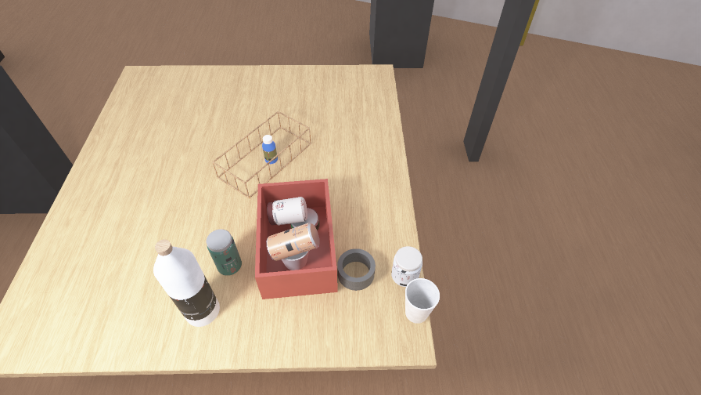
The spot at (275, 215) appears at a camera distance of 118.5 cm.
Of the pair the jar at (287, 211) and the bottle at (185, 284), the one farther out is the jar.
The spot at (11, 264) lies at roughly 216.0 cm from the camera.
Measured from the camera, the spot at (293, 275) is 104.6 cm away.
